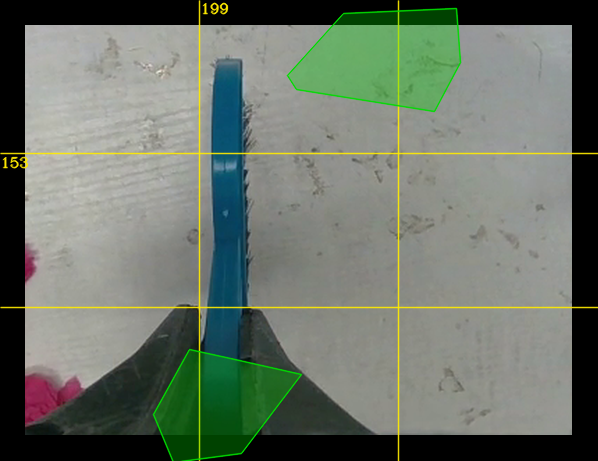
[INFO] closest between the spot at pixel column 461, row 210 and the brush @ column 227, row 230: the brush @ column 227, row 230
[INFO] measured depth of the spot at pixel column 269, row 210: 0.28 m
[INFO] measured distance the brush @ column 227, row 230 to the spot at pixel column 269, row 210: 0.13 m
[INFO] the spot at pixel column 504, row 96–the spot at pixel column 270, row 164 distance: 0.12 m
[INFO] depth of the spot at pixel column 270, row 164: 0.28 m
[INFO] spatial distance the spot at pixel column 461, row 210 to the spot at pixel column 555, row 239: 0.05 m
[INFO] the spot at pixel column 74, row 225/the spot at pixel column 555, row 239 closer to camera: the spot at pixel column 74, row 225
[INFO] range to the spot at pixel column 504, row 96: 0.30 m
